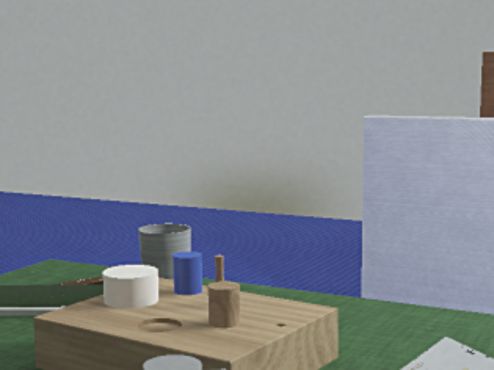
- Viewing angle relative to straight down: 82°
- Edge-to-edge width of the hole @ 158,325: 30 mm
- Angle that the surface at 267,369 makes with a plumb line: 0°
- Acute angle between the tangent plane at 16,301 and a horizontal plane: 2°
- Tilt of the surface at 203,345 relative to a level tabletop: 0°
